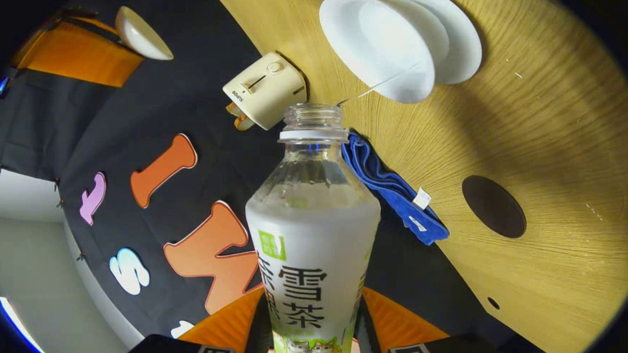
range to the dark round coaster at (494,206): 19.6 cm
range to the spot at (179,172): 64.3 cm
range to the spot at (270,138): 63.4 cm
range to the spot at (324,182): 8.7 cm
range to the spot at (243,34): 51.7 cm
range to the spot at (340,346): 9.5 cm
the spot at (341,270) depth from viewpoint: 8.2 cm
